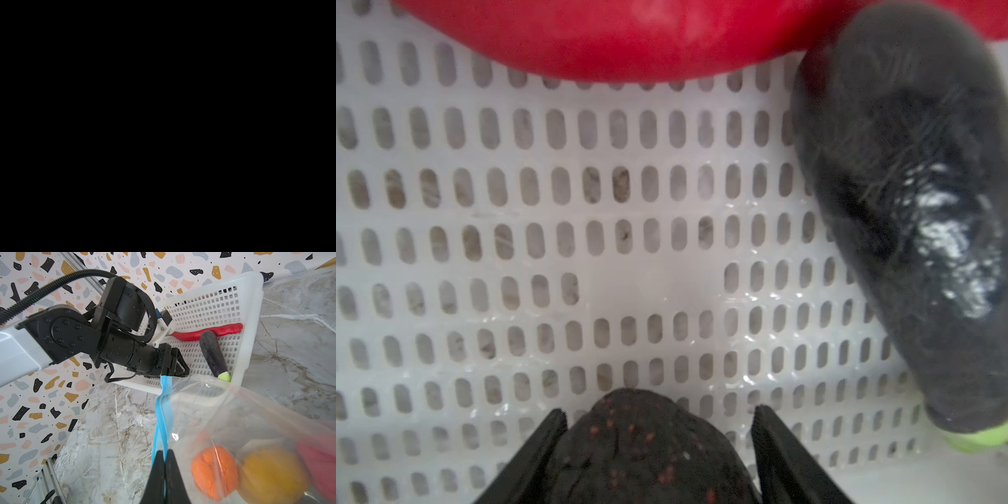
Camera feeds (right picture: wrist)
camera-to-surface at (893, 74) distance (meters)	0.065
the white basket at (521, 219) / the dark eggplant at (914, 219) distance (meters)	0.106
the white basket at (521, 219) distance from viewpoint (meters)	0.087
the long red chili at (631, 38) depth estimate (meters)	0.072
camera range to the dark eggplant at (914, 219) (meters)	0.070
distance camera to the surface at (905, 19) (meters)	0.066
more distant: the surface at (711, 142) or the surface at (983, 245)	surface at (711, 142)
